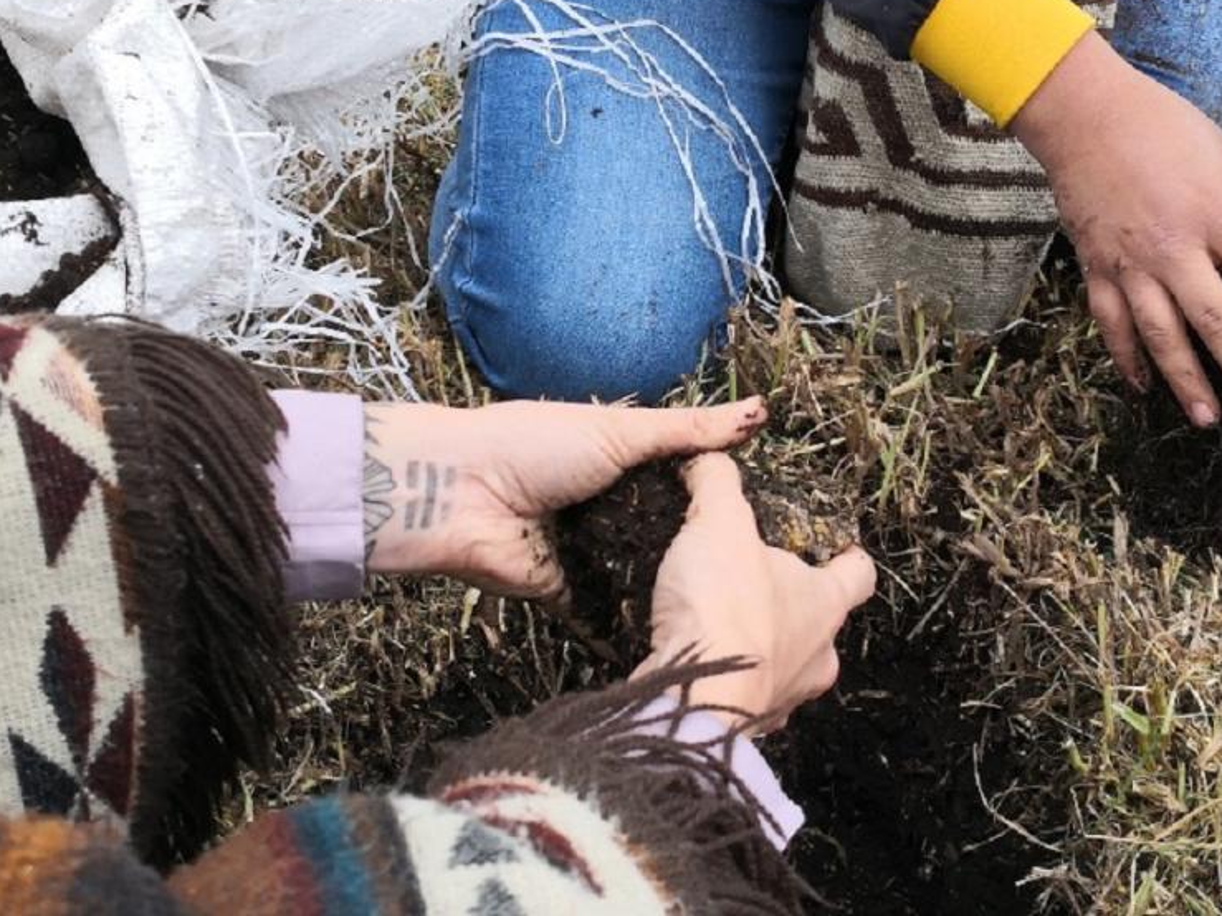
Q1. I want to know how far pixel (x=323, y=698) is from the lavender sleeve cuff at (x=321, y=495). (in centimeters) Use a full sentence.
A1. The distance separating pixel (x=323, y=698) and the lavender sleeve cuff at (x=321, y=495) is roughly 23 cm.

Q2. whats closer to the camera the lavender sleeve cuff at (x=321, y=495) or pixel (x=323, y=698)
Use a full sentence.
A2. Between the lavender sleeve cuff at (x=321, y=495) and pixel (x=323, y=698), the one that comes first in depth is the lavender sleeve cuff at (x=321, y=495).

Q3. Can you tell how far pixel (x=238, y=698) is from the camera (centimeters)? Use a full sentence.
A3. From the lens, pixel (x=238, y=698) is about 96 cm away.

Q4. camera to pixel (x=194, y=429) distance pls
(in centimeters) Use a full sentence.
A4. In camera coordinates, pixel (x=194, y=429) has a depth of 91 cm.

